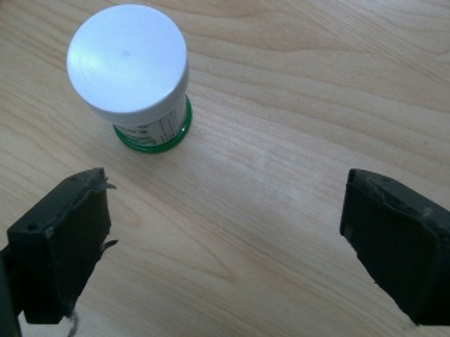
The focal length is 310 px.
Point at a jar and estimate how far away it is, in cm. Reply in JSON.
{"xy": [132, 75], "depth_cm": 9.8}
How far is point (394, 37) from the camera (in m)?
0.157
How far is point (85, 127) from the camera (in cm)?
15.0
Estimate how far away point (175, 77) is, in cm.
9.8
